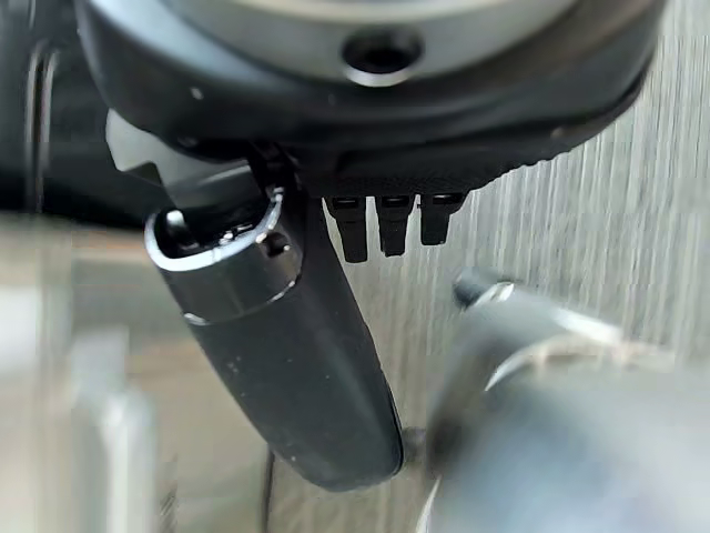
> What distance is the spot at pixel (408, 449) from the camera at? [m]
0.131 m.
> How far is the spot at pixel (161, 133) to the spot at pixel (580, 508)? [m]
0.102 m.
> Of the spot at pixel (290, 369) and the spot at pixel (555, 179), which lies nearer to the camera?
The spot at pixel (290, 369).
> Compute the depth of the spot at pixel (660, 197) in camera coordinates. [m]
0.483 m.
